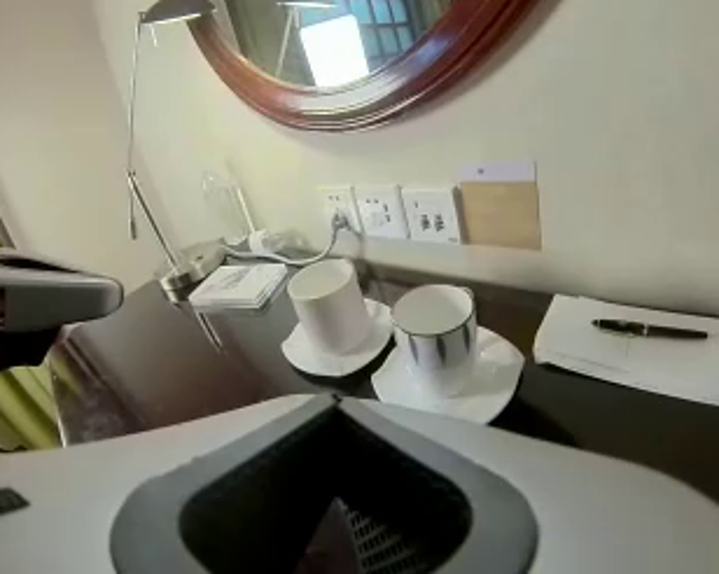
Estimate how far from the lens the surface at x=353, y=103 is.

44.7 centimeters.

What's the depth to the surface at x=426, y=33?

33.2 centimeters.

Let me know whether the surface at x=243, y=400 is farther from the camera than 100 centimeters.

No.

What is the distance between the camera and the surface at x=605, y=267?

38.2 centimeters.

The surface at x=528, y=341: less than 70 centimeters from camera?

Yes.

